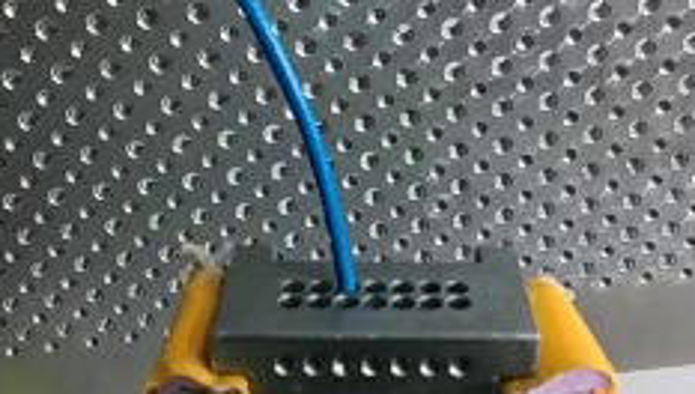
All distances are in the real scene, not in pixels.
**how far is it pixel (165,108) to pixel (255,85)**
Estimated: 40 millimeters.

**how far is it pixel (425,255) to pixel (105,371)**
Estimated: 178 millimeters.

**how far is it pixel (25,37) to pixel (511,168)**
Estimated: 214 millimeters.

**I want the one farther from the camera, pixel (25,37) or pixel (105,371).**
Pixel (105,371) is further away.

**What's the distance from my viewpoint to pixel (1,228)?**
I'd estimate 414 millimeters.

